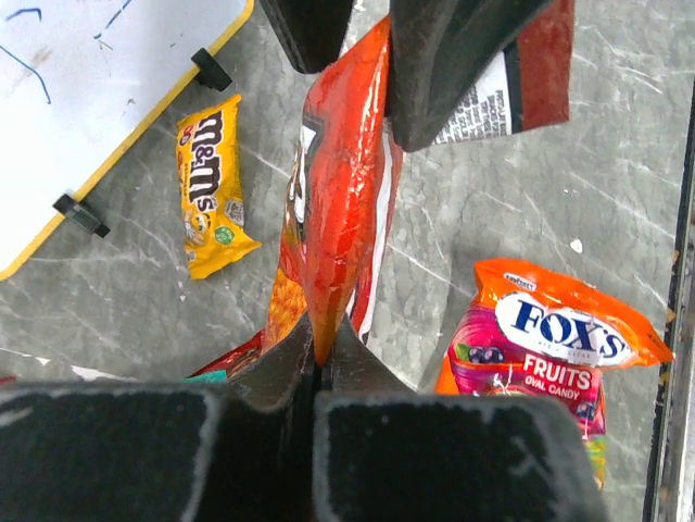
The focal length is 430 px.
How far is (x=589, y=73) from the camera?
1.126ft

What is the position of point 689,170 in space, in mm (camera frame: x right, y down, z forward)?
(269, -73, 330)

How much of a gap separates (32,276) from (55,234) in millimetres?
38

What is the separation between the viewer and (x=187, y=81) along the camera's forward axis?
1.069 feet

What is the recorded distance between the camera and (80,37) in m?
0.294

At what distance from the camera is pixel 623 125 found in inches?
13.24

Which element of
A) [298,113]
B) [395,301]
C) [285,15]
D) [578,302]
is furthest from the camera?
[298,113]

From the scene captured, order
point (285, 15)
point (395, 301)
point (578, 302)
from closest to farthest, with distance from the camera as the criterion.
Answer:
point (285, 15) < point (578, 302) < point (395, 301)

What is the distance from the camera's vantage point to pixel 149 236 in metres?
0.336

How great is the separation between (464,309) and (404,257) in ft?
0.195

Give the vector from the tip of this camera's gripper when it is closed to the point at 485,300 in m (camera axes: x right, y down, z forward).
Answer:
(0.093, 0.006, 0.137)

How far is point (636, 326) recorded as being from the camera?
270 millimetres

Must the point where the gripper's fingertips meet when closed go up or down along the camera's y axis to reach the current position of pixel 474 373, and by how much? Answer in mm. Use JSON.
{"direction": "down", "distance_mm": 55}

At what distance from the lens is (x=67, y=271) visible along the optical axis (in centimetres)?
33.4

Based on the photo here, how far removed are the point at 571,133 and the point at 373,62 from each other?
0.319m

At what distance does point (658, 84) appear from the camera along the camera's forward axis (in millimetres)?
340

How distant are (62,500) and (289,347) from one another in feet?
0.248

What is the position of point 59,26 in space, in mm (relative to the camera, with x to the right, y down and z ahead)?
(-197, -162, 288)

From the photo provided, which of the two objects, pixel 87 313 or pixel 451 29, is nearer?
pixel 451 29

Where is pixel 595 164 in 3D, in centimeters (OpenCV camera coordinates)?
(19.7, -7.8, 33.3)

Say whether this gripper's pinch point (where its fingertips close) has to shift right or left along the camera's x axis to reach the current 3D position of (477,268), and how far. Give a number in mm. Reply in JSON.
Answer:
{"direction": "right", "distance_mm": 88}

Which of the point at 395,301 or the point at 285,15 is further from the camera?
the point at 395,301

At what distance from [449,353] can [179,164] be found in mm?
245

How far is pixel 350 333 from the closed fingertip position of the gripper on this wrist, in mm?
30

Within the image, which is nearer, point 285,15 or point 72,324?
point 285,15

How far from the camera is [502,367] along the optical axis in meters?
0.280
